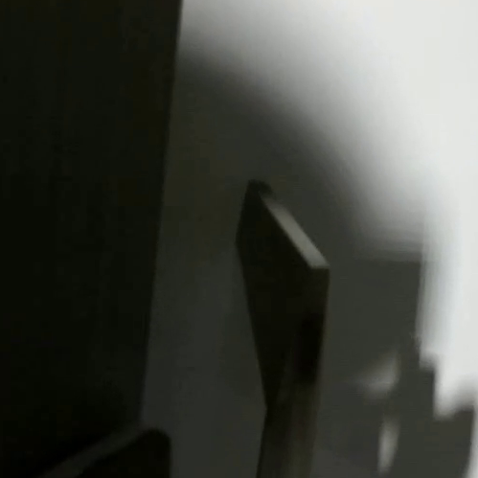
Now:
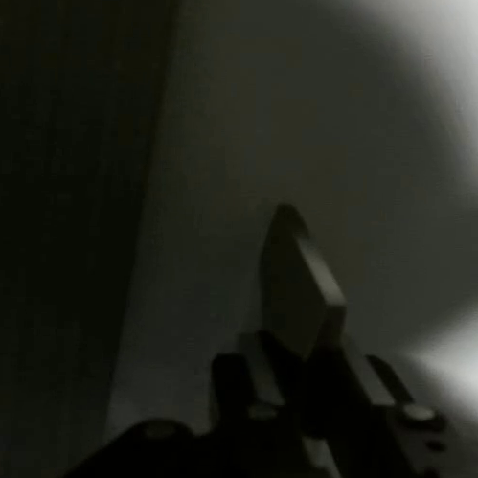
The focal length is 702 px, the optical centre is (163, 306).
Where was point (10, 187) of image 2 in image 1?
[13, 184]
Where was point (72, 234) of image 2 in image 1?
[85, 233]
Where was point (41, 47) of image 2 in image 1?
[38, 22]
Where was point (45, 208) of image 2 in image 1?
[54, 205]
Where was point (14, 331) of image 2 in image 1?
[29, 350]
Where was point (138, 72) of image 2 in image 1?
[143, 47]
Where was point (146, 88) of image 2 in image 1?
[153, 65]
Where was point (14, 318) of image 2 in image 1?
[28, 334]
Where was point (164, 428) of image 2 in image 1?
on the gripper
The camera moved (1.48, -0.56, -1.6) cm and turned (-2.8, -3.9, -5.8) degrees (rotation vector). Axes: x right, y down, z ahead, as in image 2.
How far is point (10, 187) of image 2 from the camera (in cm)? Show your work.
Match in image 1: (13, 184)
Lens distortion: small
Corrected for the turn = (13, 184) rotated by (2.8, 3.9, 5.8) degrees = (76, 138)
Disparity in x = 76 - 10 = 66 px
Pixels from centre = 76 - 163 = -87 px
Depth = (focal length * move right - pixels from centre * move ahead) / disparity = (702 * 1.48 - (-87) * (-1.6)) / 66 = (1038.96 - 139.2) / 66 = 899.76 / 66 = 13.6 cm
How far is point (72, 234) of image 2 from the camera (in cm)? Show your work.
Match in image 1: (85, 233)
Lens distortion: small
Corrected for the turn = (85, 233) rotated by (2.8, 3.9, 5.8) degrees = (142, 193)
Disparity in x = 142 - 72 = 70 px
Pixels from centre = 142 - 163 = -21 px
Depth = (focal length * move right - pixels from centre * move ahead) / disparity = (702 * 1.48 - (-21) * (-1.6)) / 70 = (1038.96 - 33.6) / 70 = 1005.36 / 70 = 14.4 cm
